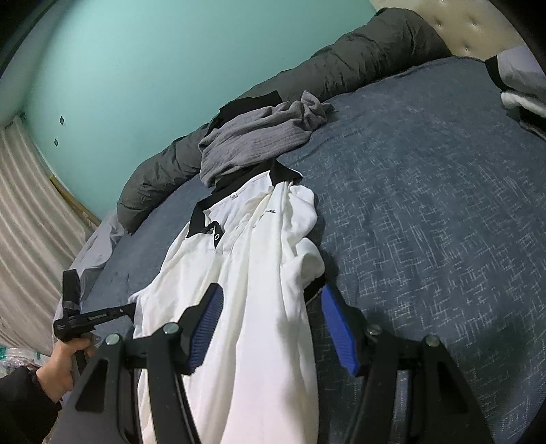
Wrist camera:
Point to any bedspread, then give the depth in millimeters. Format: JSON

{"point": [426, 212], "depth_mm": 165}

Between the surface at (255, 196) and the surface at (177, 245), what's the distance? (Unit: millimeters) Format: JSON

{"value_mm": 206}

